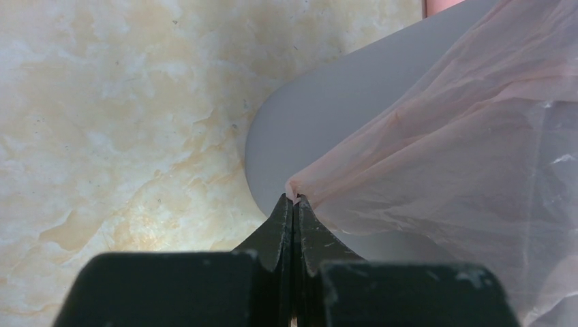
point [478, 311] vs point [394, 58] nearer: point [478, 311]
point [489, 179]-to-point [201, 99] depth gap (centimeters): 15.3
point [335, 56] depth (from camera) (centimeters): 36.5
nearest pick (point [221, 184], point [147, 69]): point [147, 69]
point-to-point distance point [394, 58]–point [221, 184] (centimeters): 20.3
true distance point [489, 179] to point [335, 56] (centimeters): 27.4
